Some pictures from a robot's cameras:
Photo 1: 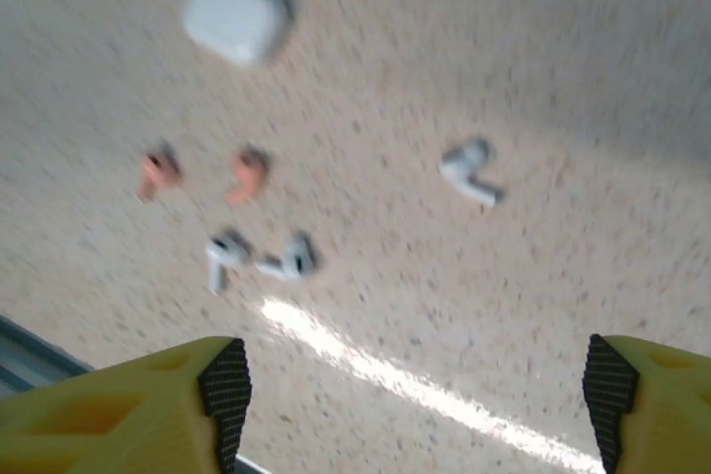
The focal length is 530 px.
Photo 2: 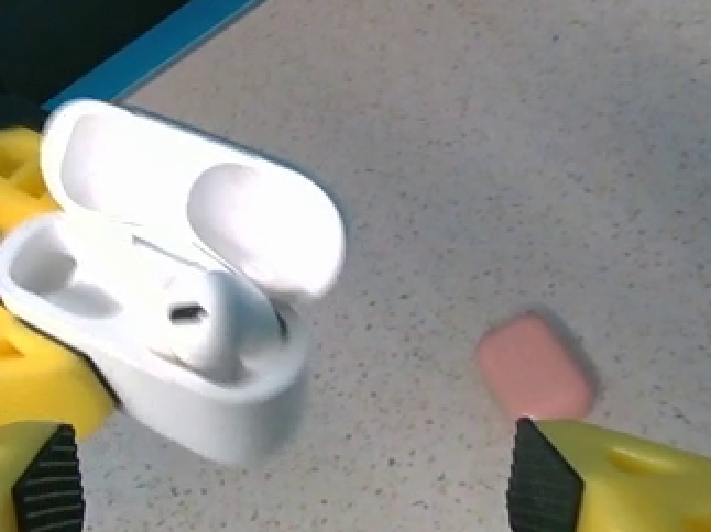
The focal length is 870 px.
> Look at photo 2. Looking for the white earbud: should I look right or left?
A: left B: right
A
